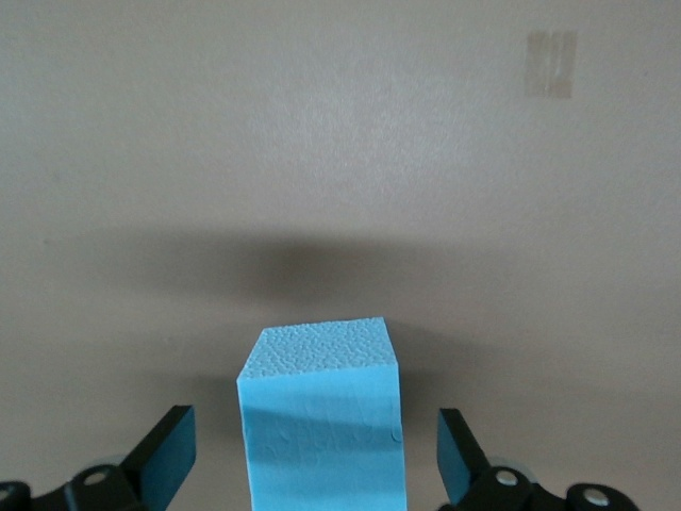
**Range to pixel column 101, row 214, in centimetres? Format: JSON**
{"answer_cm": 19.3}

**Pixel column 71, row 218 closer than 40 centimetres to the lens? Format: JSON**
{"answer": true}

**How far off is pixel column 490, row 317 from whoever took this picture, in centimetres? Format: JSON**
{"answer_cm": 20.4}

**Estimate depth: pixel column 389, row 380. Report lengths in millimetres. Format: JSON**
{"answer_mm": 151}

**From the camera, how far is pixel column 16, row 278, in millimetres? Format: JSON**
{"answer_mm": 198}

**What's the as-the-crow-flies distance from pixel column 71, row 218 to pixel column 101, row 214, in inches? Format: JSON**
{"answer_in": 0.6}

